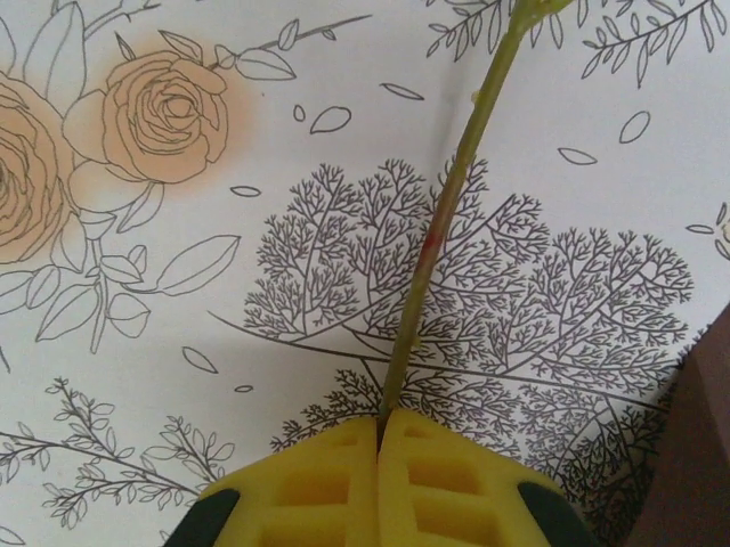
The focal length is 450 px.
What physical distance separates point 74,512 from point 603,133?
14.0cm

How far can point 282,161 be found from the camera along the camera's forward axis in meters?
0.089

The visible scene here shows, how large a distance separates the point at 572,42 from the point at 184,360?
0.331ft

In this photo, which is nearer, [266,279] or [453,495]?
[453,495]

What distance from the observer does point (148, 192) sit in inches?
3.57

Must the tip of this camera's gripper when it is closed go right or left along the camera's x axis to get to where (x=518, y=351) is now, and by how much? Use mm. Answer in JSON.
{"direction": "right", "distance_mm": 29}

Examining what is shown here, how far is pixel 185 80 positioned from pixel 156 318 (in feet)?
0.161

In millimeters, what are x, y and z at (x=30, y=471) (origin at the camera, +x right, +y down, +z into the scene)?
(-76, 44, 99)

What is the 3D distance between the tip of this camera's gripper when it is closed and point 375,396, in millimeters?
9

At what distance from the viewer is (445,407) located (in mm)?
94

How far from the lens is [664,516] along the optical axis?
0.089 m

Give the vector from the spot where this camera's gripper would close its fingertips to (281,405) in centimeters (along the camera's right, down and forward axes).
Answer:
(-2.1, -0.6, 0.1)

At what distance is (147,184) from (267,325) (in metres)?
0.038

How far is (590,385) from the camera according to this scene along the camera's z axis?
92mm

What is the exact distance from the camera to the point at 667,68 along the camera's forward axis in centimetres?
8.4

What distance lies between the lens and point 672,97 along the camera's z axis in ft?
0.277

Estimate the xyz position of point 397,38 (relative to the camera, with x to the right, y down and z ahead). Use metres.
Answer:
(0.006, -0.046, 0.085)

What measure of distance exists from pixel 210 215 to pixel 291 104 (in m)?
0.028

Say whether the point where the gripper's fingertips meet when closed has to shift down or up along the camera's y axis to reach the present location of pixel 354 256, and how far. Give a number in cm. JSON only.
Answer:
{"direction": "up", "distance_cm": 3.8}

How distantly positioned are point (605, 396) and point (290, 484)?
0.217ft

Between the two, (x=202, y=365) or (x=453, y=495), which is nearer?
(x=453, y=495)

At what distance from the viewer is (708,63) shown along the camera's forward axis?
8.4 cm

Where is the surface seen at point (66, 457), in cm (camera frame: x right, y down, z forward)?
(-6.8, 4.1, 9.8)

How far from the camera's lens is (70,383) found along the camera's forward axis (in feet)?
0.316
